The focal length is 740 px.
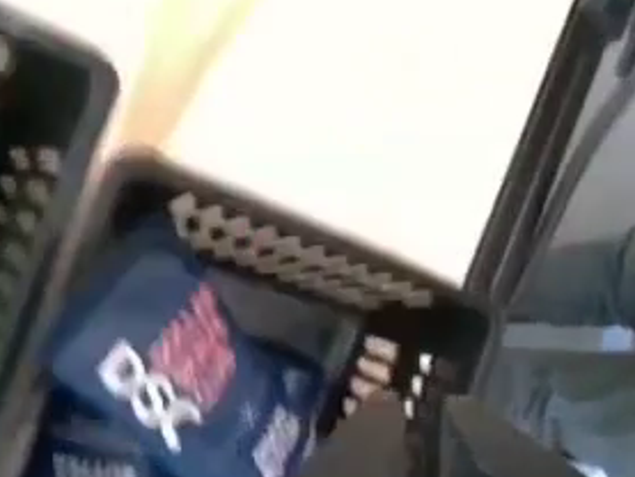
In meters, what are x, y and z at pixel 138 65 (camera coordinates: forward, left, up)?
(0.218, 0.050, 0.048)

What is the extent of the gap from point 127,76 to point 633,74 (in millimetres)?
185

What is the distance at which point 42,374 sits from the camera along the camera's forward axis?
158 mm

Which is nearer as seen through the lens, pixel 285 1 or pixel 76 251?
pixel 76 251

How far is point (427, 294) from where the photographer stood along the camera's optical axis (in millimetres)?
202

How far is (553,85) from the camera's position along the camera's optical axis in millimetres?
287

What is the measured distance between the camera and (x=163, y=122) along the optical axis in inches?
8.71

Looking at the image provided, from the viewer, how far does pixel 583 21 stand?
0.290 m

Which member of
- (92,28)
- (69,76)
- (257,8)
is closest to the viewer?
(69,76)

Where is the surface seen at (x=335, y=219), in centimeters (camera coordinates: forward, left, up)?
(24.9, -0.6, 0.6)

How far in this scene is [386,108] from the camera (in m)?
0.256

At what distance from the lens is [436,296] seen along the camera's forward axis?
0.203 metres

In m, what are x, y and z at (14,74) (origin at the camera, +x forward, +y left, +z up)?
(0.162, 0.063, 0.034)

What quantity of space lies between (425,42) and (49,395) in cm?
17.2

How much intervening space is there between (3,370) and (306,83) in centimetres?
13.2

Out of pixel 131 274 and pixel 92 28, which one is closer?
pixel 131 274

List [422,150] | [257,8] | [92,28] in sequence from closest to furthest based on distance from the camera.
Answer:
1. [92,28]
2. [257,8]
3. [422,150]

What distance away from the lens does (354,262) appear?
0.632ft

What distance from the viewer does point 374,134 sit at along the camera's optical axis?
0.255 m

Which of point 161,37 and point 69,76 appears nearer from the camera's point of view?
point 69,76

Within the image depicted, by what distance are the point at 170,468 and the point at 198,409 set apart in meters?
0.015

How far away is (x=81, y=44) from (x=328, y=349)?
0.409 ft

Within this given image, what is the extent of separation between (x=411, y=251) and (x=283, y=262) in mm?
75
